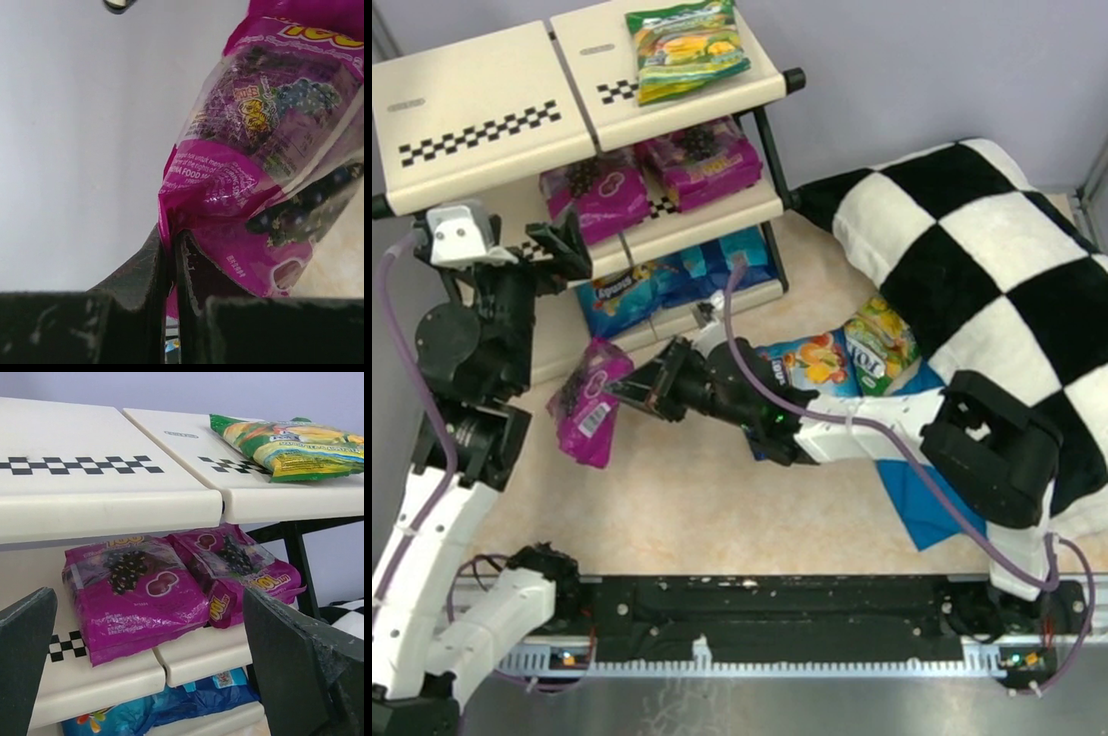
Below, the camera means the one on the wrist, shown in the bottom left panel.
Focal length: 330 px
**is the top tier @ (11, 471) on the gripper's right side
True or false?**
False.

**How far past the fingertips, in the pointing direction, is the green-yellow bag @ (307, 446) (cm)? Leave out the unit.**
17.1

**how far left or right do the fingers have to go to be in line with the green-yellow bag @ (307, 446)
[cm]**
13.7 right

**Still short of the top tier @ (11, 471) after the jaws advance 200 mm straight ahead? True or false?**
False.

